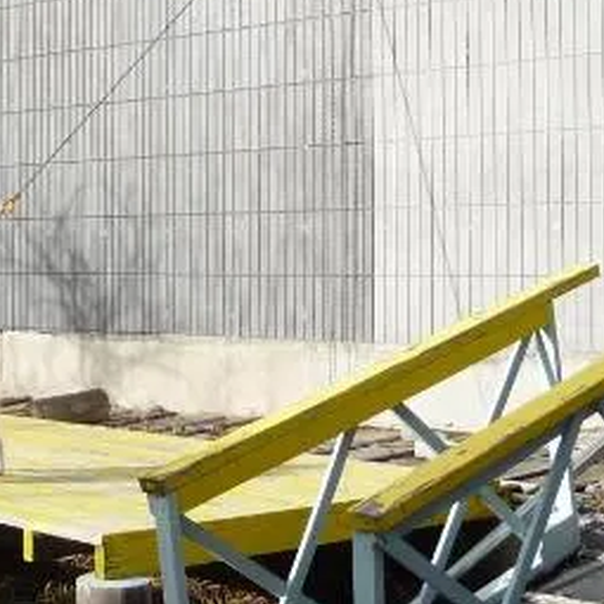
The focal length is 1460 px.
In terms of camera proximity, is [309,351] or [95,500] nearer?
[95,500]

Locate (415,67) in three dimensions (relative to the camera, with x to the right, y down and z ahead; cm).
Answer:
(70, -144, 894)

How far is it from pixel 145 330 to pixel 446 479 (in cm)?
672

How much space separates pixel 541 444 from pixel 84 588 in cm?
142

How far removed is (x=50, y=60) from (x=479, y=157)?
3.94m

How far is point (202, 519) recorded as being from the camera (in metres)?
5.15

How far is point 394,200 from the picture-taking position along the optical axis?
9.06 m

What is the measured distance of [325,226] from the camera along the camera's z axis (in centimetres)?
942

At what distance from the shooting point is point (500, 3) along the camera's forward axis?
27.9 ft

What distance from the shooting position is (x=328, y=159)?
30.8ft

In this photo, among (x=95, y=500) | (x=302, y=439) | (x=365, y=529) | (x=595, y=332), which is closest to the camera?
(x=365, y=529)

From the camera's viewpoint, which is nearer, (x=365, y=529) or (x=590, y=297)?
(x=365, y=529)

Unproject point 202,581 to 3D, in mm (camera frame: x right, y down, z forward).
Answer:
(-390, 1082, 5743)

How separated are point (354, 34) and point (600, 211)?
6.77 ft

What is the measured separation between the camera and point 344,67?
30.4 feet

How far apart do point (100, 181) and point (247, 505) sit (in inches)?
220

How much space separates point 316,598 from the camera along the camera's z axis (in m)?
5.87

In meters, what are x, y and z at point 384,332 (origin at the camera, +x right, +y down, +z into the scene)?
(0.51, 0.19, 9.13)

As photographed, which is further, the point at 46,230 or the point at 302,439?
the point at 46,230

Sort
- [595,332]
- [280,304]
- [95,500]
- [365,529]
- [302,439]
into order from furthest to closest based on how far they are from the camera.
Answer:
1. [280,304]
2. [595,332]
3. [95,500]
4. [302,439]
5. [365,529]

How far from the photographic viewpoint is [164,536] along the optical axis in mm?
4183

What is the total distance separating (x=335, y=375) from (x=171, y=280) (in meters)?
1.53

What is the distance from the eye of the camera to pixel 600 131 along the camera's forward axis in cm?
814
